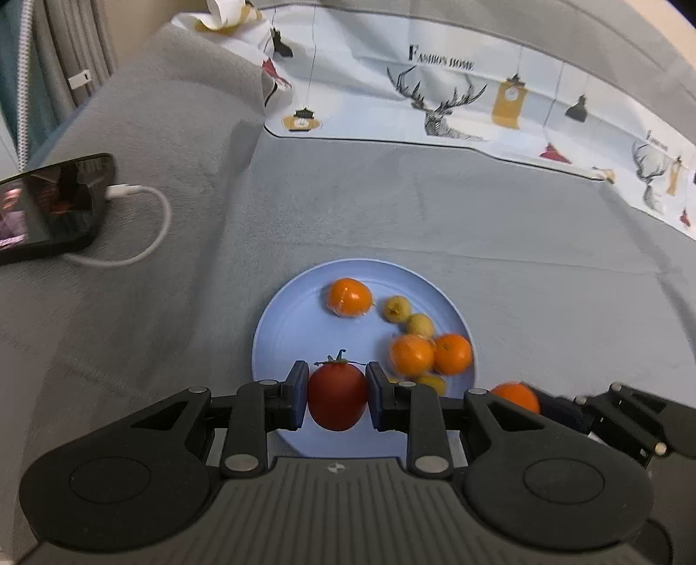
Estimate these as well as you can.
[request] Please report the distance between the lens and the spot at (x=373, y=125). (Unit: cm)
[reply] Approximately 47 cm
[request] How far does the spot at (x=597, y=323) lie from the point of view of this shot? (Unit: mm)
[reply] Approximately 323 mm
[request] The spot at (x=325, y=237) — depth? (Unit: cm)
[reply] Approximately 35 cm
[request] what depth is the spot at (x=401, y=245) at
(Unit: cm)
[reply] Approximately 35 cm
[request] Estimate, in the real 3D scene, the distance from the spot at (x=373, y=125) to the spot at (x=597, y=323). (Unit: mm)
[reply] Approximately 442 mm
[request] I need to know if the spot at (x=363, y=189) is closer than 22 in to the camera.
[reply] Yes
